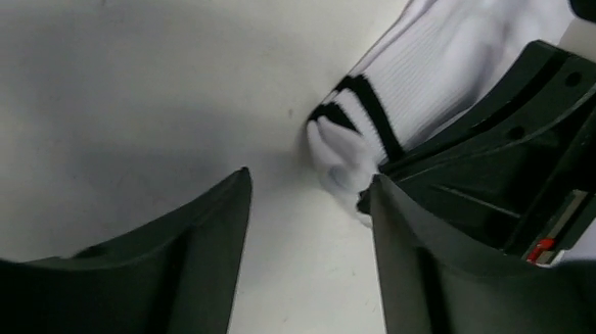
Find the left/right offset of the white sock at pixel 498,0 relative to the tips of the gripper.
11.0 cm to the right
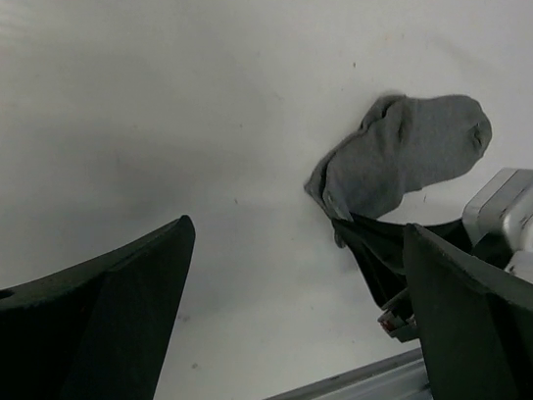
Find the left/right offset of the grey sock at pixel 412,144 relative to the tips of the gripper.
9.9 cm to the right
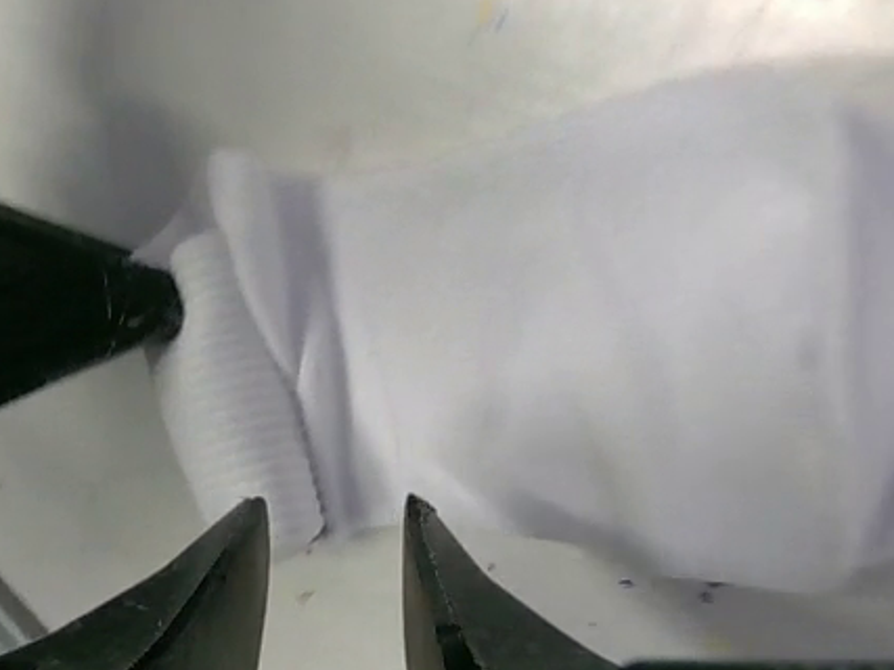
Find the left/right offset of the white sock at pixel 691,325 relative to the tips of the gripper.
6.0 cm to the right
